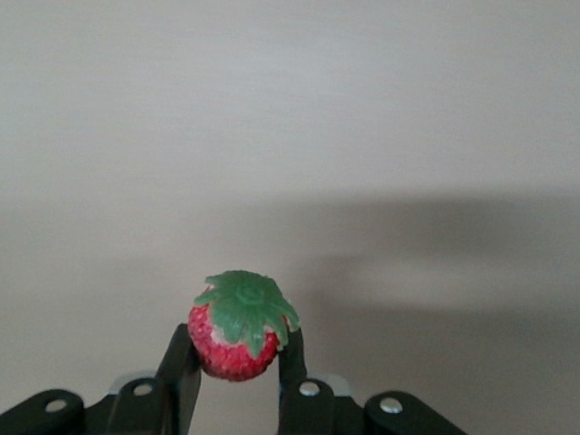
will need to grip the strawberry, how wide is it 3.2 cm
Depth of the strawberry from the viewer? 13.9 cm
